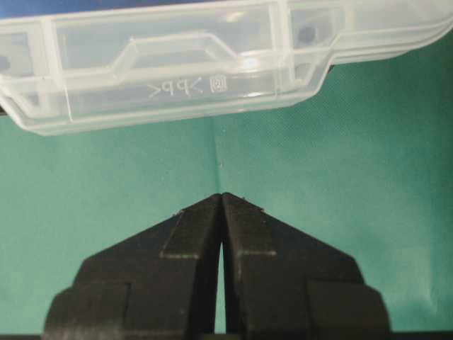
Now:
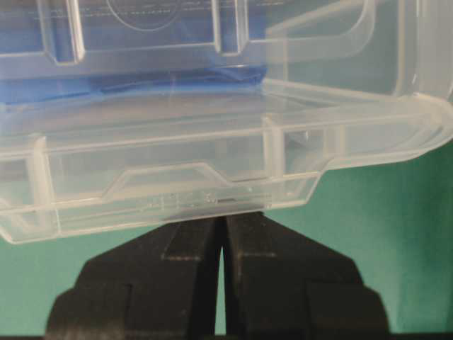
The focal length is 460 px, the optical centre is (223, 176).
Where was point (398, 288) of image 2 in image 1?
[420, 225]
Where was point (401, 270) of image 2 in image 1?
[422, 205]
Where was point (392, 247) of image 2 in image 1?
[411, 181]
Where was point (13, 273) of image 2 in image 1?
[19, 221]
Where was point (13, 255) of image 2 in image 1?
[18, 202]
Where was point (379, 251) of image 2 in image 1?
[397, 185]
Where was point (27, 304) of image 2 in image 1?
[36, 253]
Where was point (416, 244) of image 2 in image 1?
[436, 177]
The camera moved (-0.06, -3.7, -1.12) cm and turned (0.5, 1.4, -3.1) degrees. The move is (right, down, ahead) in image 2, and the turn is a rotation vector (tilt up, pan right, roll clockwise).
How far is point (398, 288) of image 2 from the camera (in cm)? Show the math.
In image 1: (420, 225)
Lens distortion: small
With the camera's turn undone = (420, 225) rotated by (-0.5, -1.4, 3.1) degrees = (404, 239)
Parallax in y = 239 − 288 = -49 px
Pixels from centre = 239 − 176 = 63 px
Depth = (focal length × move down − pixels from centre × move ahead) ÷ parallax = (460 × (-3.7) − 63 × (-1.12)) ÷ (-49) = (-1702 − (-70.56)) ÷ (-49) = -1631.44 ÷ (-49) = 33.3 cm
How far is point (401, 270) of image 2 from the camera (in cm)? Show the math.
In image 1: (422, 205)
Lens distortion: small
With the camera's turn undone = (422, 205) rotated by (-0.5, -1.4, 3.1) degrees = (407, 219)
Parallax in y = 219 − 270 = -51 px
Pixels from centre = 219 − 176 = 43 px
Depth = (focal length × move down − pixels from centre × move ahead) ÷ parallax = (460 × (-3.7) − 43 × (-1.12)) ÷ (-51) = (-1702 − (-48.16)) ÷ (-51) = -1653.84 ÷ (-51) = 32.4 cm
